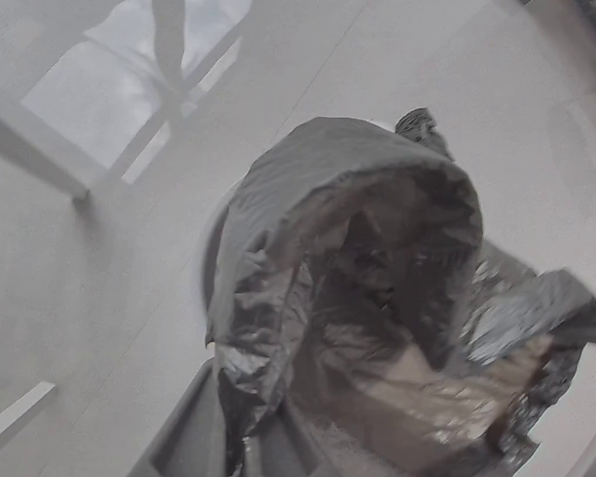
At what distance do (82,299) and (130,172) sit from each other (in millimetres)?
217

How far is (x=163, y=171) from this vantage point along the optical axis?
1.472 ft

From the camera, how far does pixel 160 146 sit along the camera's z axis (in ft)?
1.474

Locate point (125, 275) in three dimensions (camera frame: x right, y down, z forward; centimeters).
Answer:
(-25.8, 6.3, 41.6)

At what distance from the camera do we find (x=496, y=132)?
2.429ft

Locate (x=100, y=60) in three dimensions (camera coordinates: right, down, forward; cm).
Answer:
(-34.6, -32.3, 41.7)

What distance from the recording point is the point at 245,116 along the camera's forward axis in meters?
0.506

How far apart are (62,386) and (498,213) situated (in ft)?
3.085

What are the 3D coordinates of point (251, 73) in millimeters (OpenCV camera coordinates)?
(-77, -309, 518)

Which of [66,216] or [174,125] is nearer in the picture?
[66,216]

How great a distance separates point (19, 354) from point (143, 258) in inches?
10.42

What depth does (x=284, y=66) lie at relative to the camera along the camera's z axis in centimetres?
54.3

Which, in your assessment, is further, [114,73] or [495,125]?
[495,125]

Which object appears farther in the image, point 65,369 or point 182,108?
point 182,108

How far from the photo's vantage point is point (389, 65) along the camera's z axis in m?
0.636

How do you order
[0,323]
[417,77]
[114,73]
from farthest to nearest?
[417,77] > [114,73] > [0,323]

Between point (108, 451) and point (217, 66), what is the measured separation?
699 mm

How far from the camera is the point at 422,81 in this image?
666 mm

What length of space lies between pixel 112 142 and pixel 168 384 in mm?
403

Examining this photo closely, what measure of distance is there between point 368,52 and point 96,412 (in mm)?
875

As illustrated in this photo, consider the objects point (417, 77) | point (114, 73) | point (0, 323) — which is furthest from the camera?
point (417, 77)

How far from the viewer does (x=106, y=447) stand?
1.236ft

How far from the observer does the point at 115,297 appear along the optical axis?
1.336 ft
